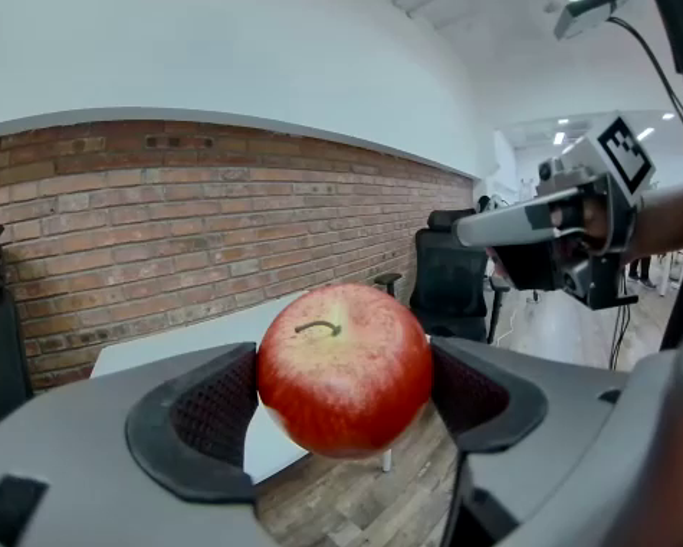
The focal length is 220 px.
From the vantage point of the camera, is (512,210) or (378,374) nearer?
(378,374)

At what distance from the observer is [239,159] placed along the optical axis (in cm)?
66.7

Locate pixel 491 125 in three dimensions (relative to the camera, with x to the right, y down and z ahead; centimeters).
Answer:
(184.9, -176.3, 194.9)

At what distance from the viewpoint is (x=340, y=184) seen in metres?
0.978

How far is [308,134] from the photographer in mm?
762

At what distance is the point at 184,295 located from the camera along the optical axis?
63.8cm

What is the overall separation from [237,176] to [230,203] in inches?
4.05

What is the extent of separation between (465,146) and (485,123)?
968 millimetres

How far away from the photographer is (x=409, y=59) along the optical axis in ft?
3.065

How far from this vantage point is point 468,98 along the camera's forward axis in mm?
1581

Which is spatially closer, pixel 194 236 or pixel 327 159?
pixel 194 236

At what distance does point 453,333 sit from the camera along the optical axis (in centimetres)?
103.0

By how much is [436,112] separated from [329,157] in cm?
98.4

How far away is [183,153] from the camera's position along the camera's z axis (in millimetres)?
544

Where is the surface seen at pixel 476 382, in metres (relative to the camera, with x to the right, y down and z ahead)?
(0.040, 0.034, 0.057)

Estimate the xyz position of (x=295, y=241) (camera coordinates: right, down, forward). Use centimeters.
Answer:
(-19.1, -13.2, 87.8)

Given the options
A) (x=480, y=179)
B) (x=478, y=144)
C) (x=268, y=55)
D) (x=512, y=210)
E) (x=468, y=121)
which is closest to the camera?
(x=512, y=210)

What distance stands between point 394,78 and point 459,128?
3.203ft

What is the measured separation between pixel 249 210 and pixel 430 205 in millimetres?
1383

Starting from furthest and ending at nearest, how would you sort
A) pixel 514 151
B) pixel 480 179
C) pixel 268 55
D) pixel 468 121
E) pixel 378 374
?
pixel 514 151
pixel 480 179
pixel 468 121
pixel 268 55
pixel 378 374

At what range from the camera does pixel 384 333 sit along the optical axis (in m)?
0.072

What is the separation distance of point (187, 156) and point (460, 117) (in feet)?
6.898

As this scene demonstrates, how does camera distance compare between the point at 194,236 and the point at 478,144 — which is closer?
the point at 194,236
